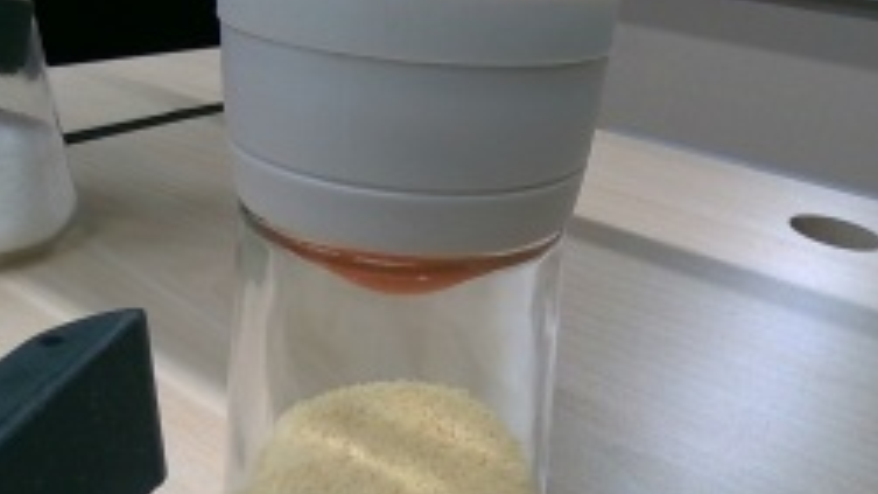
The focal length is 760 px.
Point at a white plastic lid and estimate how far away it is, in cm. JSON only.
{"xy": [414, 43], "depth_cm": 9.7}
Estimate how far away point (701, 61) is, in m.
1.64
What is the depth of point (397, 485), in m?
0.13
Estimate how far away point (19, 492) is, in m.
0.07
